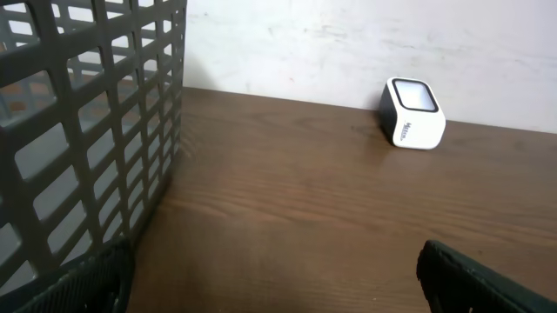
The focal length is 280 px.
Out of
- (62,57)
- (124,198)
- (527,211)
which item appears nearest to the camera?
(62,57)

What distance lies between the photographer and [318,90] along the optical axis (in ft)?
1.90

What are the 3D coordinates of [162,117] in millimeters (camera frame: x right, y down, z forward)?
(-109, -37, 262)

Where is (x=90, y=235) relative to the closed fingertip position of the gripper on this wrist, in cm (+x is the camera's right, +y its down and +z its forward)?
(-11.2, 1.3, 7.2)

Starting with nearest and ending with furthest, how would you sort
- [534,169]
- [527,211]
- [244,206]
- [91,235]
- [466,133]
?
1. [91,235]
2. [244,206]
3. [527,211]
4. [534,169]
5. [466,133]

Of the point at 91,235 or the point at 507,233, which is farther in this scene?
the point at 507,233

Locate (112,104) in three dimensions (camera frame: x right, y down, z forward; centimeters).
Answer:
(-9.8, -3.1, 16.4)

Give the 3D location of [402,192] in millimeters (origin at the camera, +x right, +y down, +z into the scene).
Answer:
(165, 48, 380)

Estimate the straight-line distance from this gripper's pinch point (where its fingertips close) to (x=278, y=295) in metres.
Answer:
0.17

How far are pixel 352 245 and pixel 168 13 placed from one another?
0.28 m

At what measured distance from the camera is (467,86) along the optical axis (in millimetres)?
569

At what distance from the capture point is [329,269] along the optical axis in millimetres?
269

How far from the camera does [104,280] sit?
0.07 metres

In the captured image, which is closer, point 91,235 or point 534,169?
point 91,235

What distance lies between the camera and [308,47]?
53.3 cm

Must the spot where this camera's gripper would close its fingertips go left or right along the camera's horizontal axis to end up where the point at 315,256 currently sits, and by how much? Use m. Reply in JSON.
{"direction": "right", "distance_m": 0.036}

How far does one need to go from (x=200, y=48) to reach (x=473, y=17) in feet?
1.65

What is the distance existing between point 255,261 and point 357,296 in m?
0.10

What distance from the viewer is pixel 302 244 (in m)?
0.29

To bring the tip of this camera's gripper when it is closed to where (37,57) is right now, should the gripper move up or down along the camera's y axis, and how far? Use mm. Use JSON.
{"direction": "up", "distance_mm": 71}

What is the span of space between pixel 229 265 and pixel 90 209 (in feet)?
0.44

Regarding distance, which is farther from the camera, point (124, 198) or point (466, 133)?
point (466, 133)

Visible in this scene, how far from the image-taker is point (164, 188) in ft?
1.04

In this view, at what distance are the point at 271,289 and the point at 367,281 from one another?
0.301ft

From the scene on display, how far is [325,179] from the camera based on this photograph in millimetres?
383

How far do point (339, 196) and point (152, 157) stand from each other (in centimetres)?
22.2

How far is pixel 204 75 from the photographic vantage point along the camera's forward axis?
1.854ft
